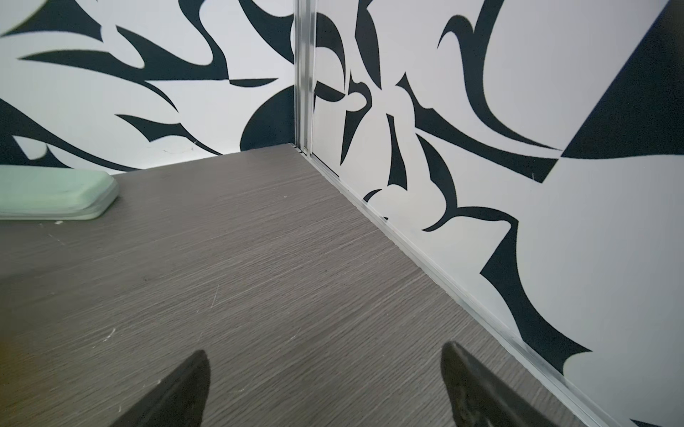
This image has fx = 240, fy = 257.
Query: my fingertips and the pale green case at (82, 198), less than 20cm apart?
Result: No.
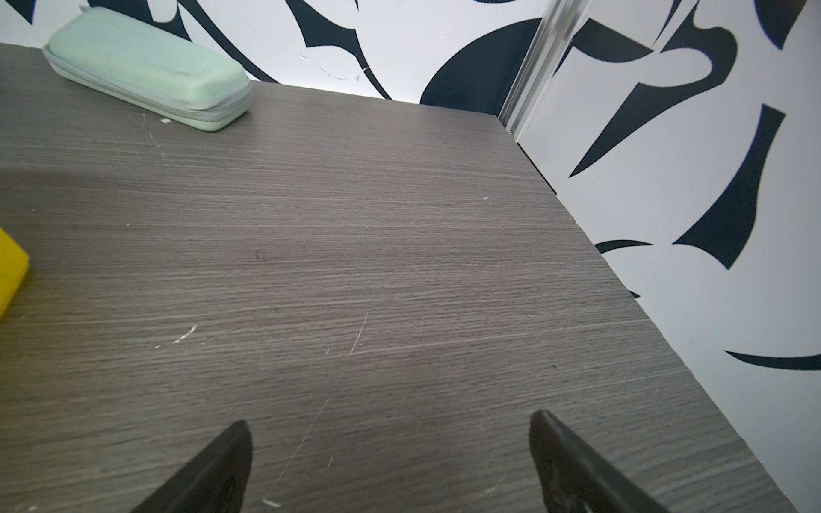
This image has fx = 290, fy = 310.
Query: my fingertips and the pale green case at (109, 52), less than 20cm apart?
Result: No.
